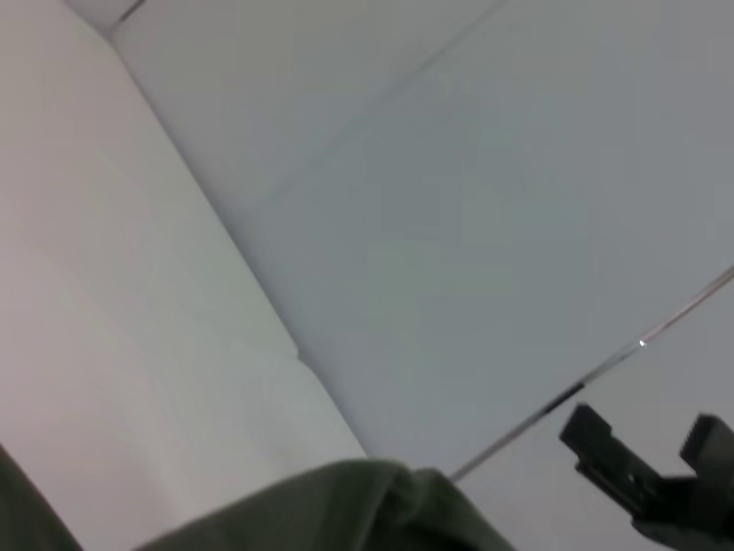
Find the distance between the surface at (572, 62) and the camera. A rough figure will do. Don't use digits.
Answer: six hundred ninety-nine millimetres
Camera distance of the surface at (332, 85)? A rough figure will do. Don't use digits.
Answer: eight hundred eight millimetres
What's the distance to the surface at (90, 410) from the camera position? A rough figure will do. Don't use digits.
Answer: three hundred forty millimetres
